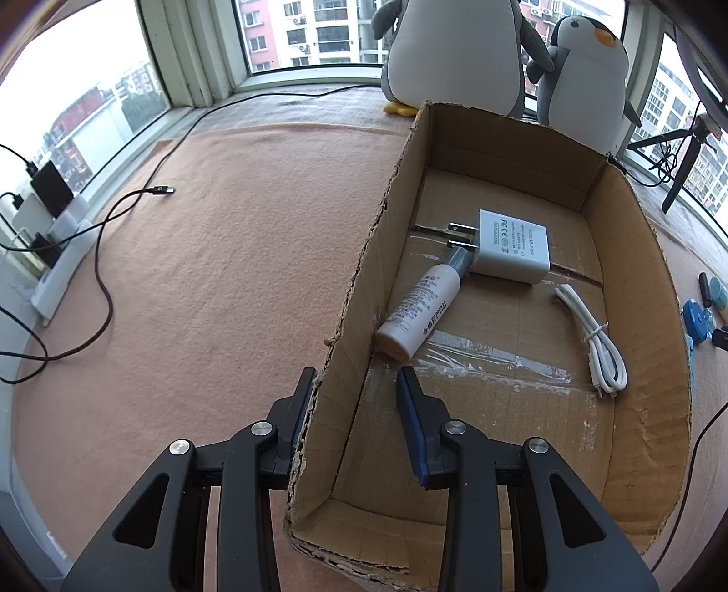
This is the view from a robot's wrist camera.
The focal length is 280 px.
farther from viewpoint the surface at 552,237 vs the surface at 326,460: surface at 552,237
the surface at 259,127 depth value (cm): 27.9
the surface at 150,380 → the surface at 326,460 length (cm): 13.2
